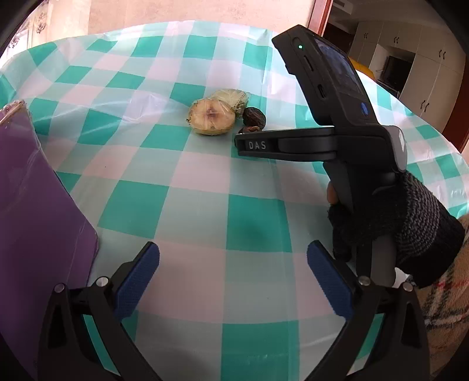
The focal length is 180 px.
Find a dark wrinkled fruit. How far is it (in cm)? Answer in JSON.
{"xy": [253, 117], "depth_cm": 24.8}
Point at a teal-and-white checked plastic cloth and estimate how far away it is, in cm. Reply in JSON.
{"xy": [233, 303], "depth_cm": 10.8}
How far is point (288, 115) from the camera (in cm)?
30.1
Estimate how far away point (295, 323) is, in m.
0.102
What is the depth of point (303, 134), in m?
0.095
